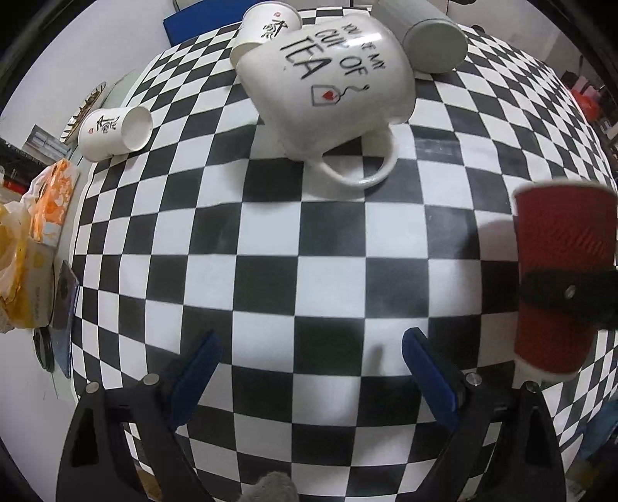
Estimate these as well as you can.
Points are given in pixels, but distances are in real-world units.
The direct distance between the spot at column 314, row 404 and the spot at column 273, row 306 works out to 7 centimeters.
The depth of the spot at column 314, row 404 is 14 centimeters.
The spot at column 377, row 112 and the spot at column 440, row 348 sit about 16 centimeters from each other.
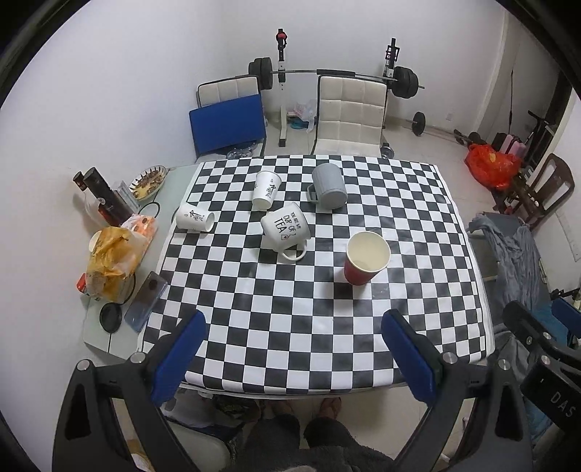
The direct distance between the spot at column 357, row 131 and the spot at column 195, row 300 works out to 127 centimeters.
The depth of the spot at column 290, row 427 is 65 centimeters.
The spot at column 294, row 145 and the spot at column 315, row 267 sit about 176 centimeters from each other.
